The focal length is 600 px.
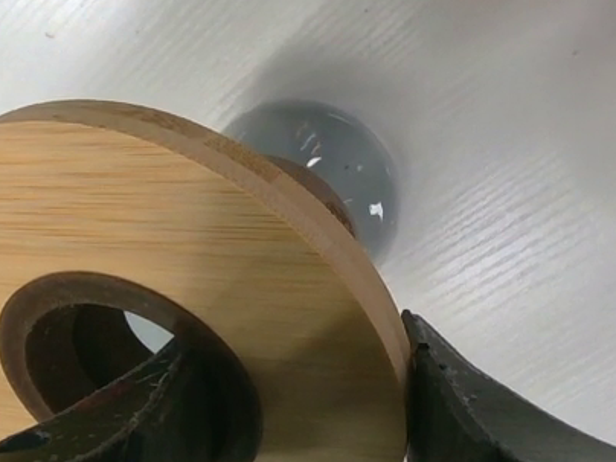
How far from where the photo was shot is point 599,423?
0.907 ft

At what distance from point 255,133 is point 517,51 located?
0.374 feet

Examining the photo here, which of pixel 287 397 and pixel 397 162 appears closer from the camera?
pixel 287 397

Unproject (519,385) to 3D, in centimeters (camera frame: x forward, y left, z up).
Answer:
(27.9, -10.1, -7.3)

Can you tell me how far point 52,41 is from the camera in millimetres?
270

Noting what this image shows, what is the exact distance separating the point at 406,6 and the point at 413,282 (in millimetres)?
118

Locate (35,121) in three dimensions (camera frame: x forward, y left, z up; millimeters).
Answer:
(99, 44, 18)

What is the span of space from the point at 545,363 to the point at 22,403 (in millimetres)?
223

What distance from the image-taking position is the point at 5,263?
0.384ft

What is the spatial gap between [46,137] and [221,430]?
0.07 meters

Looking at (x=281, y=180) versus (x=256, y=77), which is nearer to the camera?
(x=281, y=180)

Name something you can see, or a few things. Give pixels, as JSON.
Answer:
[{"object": "wooden ring", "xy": [134, 232]}]

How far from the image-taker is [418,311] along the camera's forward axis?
27.7 centimetres

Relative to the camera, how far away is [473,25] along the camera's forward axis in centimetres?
23.4

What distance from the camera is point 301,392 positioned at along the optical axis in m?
0.11

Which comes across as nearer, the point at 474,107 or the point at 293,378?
the point at 293,378

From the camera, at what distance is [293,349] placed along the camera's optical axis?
0.11 metres

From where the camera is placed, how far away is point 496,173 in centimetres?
25.0
